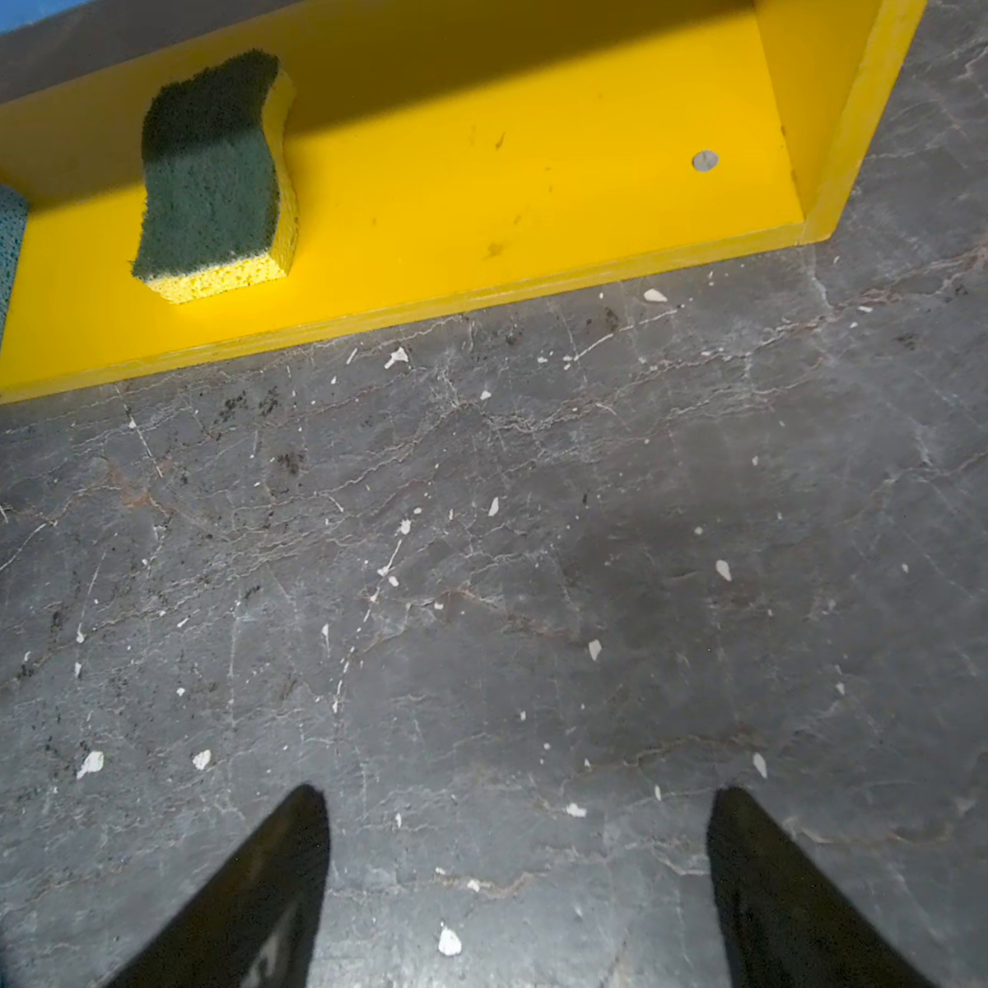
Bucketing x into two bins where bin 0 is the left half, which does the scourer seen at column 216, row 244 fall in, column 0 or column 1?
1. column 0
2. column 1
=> 1
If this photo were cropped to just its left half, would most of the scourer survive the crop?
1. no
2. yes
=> 2
